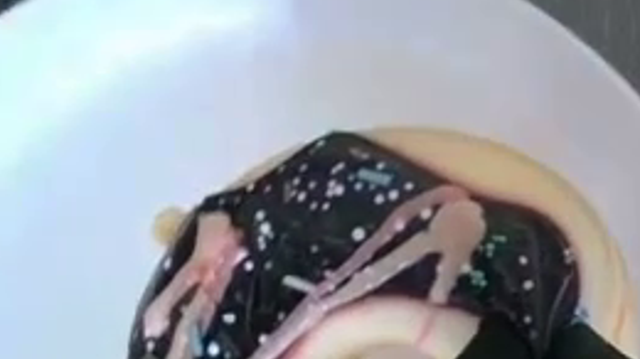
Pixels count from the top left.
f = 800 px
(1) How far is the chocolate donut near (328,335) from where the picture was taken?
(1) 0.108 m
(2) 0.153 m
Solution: 1
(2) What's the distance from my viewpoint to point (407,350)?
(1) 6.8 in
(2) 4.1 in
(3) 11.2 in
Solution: 2
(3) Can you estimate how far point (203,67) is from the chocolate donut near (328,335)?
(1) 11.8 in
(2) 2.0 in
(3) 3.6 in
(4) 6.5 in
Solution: 3
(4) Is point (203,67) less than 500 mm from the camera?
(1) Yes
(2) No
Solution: 1
